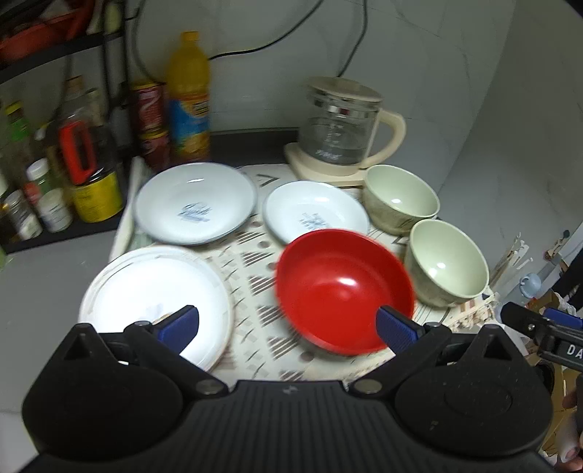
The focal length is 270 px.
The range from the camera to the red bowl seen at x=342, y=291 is 36.8 centimetres.
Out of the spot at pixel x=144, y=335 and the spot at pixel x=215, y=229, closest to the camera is the spot at pixel x=144, y=335.
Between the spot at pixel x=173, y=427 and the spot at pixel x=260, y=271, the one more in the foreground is the spot at pixel x=173, y=427.
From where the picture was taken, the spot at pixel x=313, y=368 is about 30.7 centimetres away.
